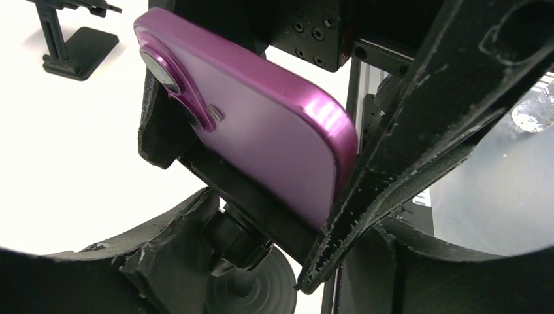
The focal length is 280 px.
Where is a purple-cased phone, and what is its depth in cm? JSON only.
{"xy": [276, 125], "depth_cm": 6.5}
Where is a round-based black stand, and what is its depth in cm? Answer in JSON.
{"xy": [257, 291], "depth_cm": 27.8}
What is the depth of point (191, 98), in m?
0.085
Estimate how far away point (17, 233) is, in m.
0.328
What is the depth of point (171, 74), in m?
0.077
